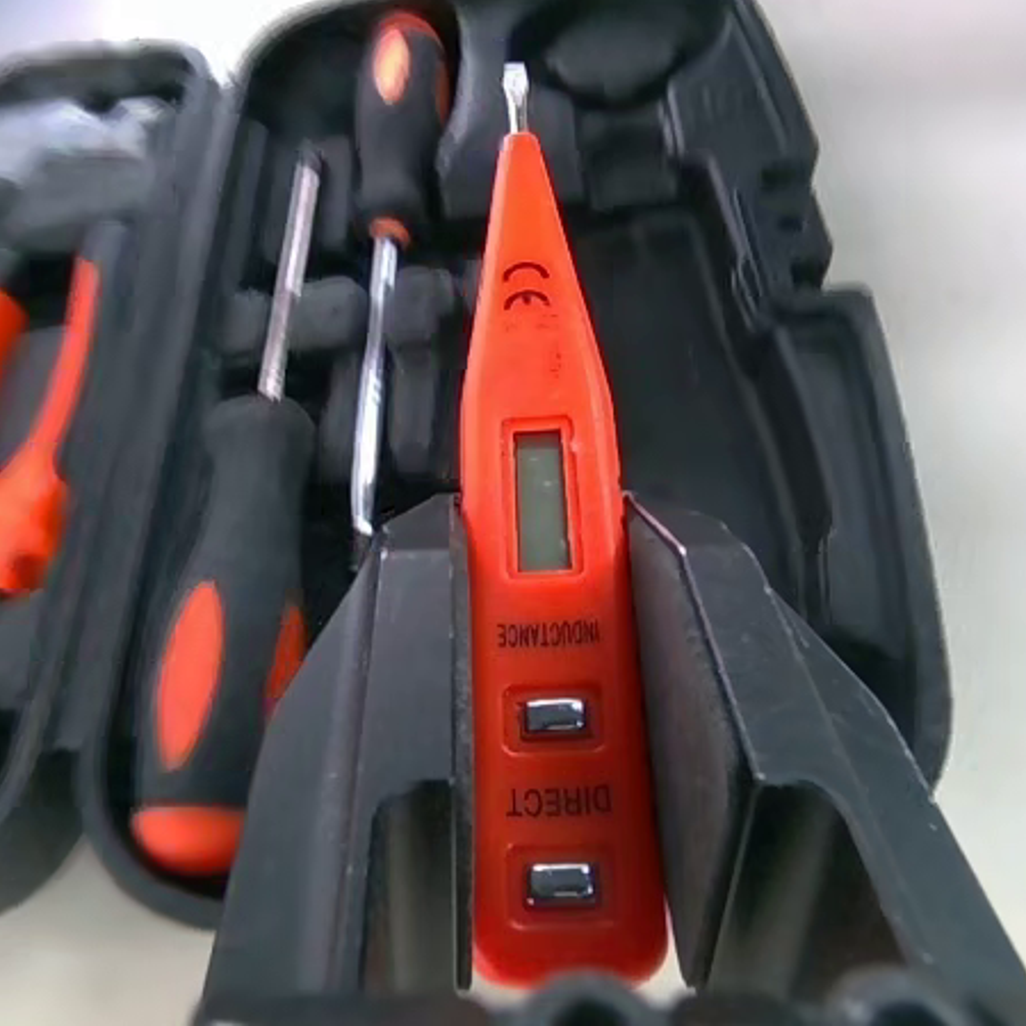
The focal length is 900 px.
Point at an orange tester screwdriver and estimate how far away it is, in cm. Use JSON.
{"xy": [543, 505], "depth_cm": 9.1}
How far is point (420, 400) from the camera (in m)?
0.187
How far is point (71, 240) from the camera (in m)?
0.239
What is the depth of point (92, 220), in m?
0.239
